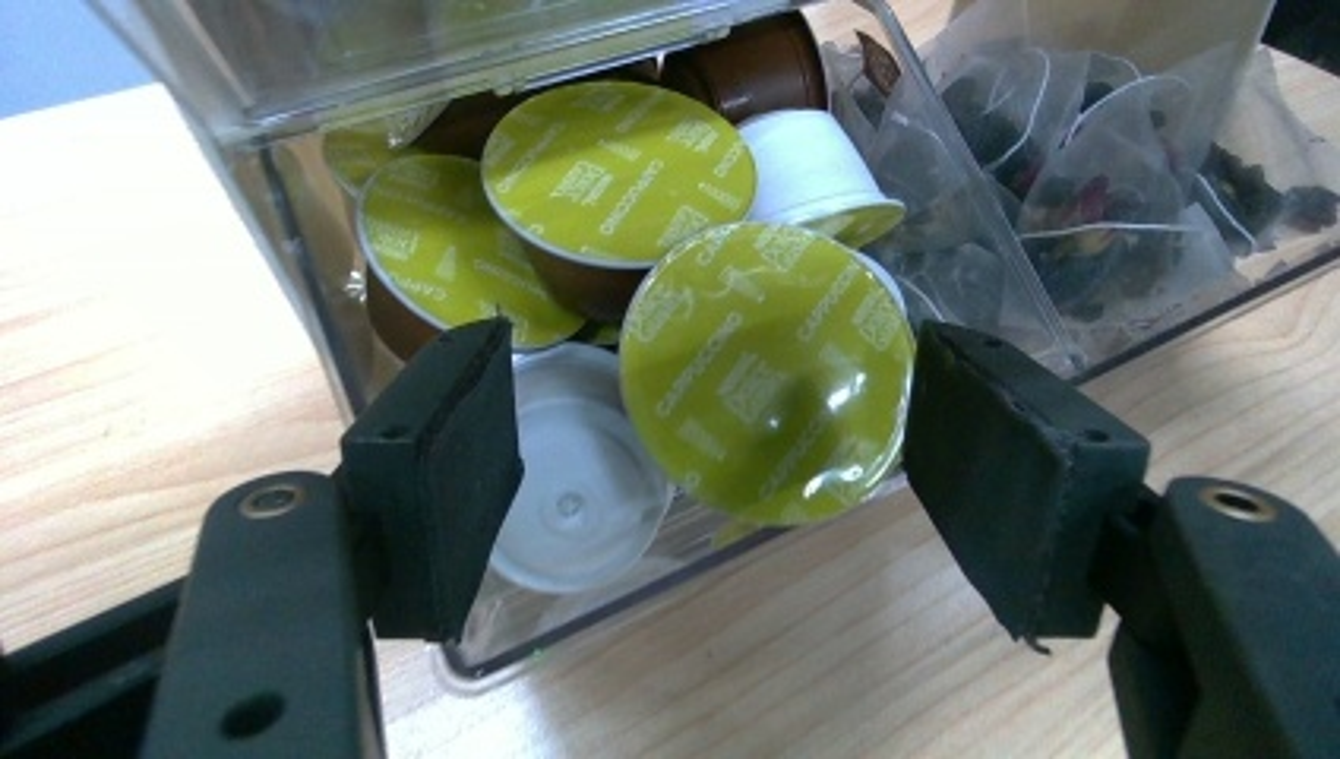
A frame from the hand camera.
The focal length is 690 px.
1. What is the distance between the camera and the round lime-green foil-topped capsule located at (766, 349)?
Around 116 millimeters.
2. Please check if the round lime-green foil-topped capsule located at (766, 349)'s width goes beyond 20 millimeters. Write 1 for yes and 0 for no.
1
